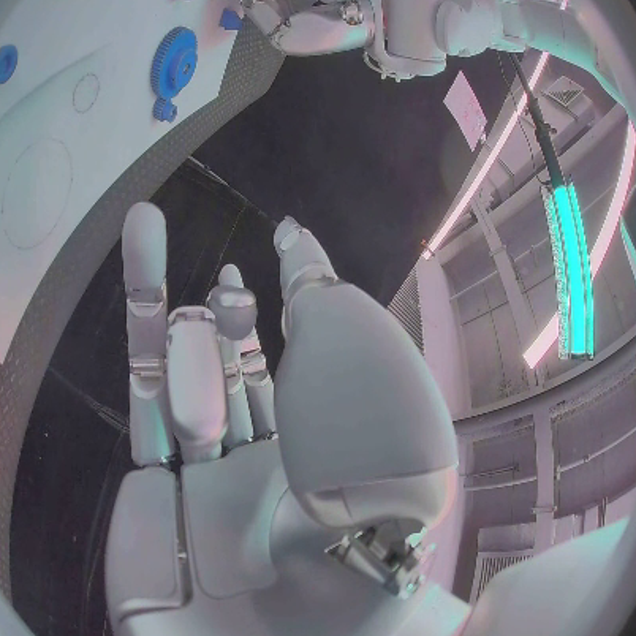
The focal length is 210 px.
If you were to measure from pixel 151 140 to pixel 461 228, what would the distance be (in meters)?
3.594

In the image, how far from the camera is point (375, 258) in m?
1.125

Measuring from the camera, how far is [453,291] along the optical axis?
9.316ft

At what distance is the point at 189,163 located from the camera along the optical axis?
2.195 ft

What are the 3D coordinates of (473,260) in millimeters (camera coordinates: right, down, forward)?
(2254, -637, 2597)

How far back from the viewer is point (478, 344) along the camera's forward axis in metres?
2.362

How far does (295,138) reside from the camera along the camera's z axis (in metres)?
0.779

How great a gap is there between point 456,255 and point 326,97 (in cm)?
297.4

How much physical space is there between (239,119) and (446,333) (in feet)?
8.091

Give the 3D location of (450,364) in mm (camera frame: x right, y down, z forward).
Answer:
(1400, 394, 2020)

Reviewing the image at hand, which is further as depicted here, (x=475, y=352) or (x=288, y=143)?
(x=475, y=352)

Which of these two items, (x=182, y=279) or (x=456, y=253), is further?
(x=456, y=253)

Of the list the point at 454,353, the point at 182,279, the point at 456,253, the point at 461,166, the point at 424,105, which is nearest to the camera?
the point at 182,279

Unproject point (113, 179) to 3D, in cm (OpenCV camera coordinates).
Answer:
(-19.4, -10.8, 12.5)

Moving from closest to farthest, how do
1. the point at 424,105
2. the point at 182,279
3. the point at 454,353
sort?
1. the point at 182,279
2. the point at 424,105
3. the point at 454,353

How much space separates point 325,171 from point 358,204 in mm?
207

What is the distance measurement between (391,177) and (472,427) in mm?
1825

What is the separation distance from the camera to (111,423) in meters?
0.420

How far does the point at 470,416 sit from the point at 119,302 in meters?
2.482

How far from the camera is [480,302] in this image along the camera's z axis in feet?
8.291

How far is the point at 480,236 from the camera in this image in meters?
2.477

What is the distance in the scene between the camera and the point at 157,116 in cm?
13.7

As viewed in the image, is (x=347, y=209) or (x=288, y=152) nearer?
(x=288, y=152)
